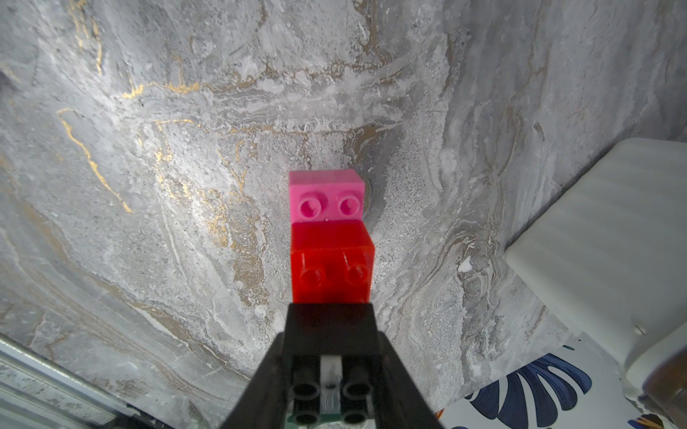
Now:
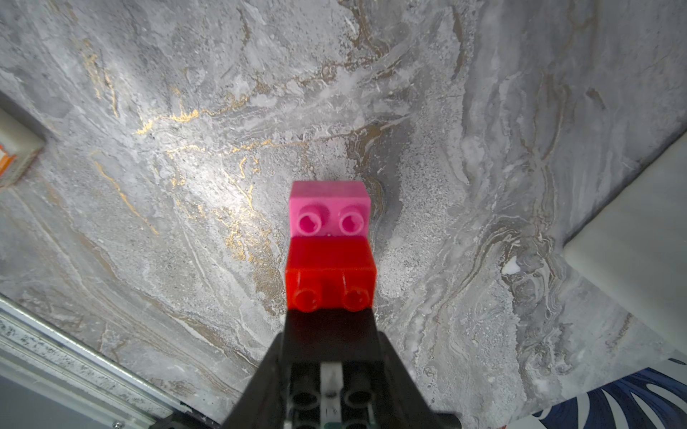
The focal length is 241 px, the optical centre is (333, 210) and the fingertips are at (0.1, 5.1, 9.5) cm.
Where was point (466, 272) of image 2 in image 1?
[430, 269]
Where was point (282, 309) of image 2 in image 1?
[259, 299]
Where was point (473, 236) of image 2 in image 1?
[439, 237]
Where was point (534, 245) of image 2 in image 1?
[484, 248]
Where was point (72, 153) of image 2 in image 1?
[33, 108]
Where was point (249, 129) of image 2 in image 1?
[252, 112]
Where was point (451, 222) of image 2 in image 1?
[423, 222]
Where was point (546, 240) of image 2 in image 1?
[493, 243]
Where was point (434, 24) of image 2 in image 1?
[432, 46]
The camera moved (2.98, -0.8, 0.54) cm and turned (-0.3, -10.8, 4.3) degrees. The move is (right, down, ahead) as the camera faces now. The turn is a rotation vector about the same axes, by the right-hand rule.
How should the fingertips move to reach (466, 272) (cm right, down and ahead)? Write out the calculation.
In image 1: (430, 269)
Lens distortion: small
Without the rotation = (430, 269) rotated by (0.3, 10.8, -4.3) degrees = (492, 264)
Shift in x = 492 - 466 = 26 px
Pixels from centre = 492 - 333 = 159 px
Depth = (focal length * move right - pixels from centre * move ahead) / shift = (241 * 2.98 - 159 * 0.54) / 26 = (718.18 - 85.86) / 26 = 632.32 / 26 = 24.3 cm
Right of the camera: about 13.5 cm
Down from the camera: about 5.9 cm
Offset = (right, down, depth) - fingertips = (13.5, 5.9, 24.3) - (0.1, 5.1, 9.5) = (13.4, 0.8, 14.8) cm
Between the fingers? no
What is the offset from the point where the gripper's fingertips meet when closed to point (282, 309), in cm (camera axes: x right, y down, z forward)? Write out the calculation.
In image 1: (259, 299)
Lens distortion: small
Without the rotation = (259, 299) rotated by (0.3, 10.8, -4.3) degrees = (313, 298)
Shift in x = 313 - 282 = 31 px
Pixels from centre = 313 - 333 = -20 px
Depth = (focal length * move right - pixels from centre * move ahead) / shift = (241 * 2.98 - (-20) * 0.54) / 31 = (718.18 - (-10.8)) / 31 = 728.98 / 31 = 23.5 cm
Right of the camera: about -5.0 cm
Down from the camera: about 9.0 cm
Offset = (right, down, depth) - fingertips = (-5.0, 9.0, 23.5) - (0.1, 5.1, 9.5) = (-5.1, 3.9, 14.0) cm
Between the fingers? no
